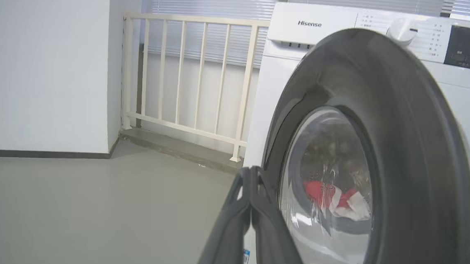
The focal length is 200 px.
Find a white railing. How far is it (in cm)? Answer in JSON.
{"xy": [208, 20], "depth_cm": 114.7}
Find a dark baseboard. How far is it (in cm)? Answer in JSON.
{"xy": [63, 154], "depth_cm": 121.9}
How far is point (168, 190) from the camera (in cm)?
107.8
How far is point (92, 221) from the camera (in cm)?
77.8
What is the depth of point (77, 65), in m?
1.124
